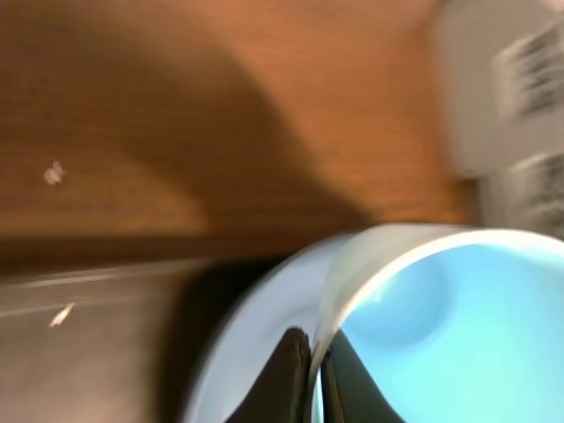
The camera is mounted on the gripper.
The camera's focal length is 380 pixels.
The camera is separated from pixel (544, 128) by 28.2 cm.
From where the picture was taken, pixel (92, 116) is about 18.8 cm away.
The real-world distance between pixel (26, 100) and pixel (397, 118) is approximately 25.7 cm.
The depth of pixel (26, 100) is 17.4 cm.
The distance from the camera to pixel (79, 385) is 16.8 cm.
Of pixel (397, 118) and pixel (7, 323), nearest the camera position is pixel (7, 323).
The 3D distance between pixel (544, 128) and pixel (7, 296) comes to 35.1 cm.
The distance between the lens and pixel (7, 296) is 15.6 cm.
